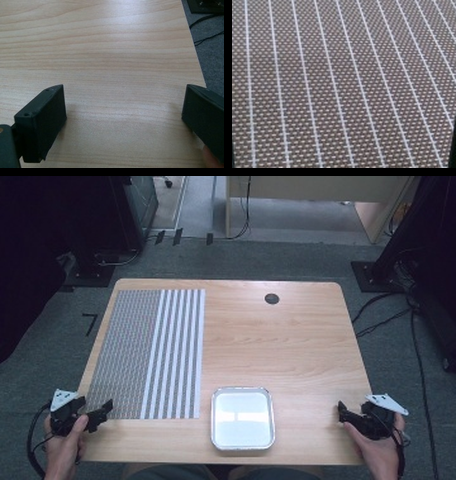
Is the placemat at (354,80) more than 0.055 m from where the picture was taken?
yep

0.077 m — is the point at (259,9) closer than that to the camera?
nope

How far off is the point at (315,151) from whoever took this picture? Tell me briefly.
The depth is 0.11 m.

How far does the placemat at (354,80) sit from the point at (316,100)? Tell me briefly.
About 0.02 m.

